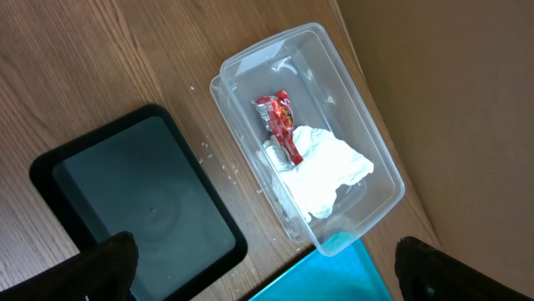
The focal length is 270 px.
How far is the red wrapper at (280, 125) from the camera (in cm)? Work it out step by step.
Physical span: about 11.9 cm
Endpoints: (270, 95), (292, 160)
Span in pixels = sqrt((292 - 270)^2 + (160 - 95)^2) = 69 px
Distance from the camera = focal length * physical span / span in pixels = 270 * 11.9 / 69 = 46.6 cm
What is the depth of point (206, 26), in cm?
46.6
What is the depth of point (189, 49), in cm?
45.3
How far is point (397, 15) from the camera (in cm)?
46.4
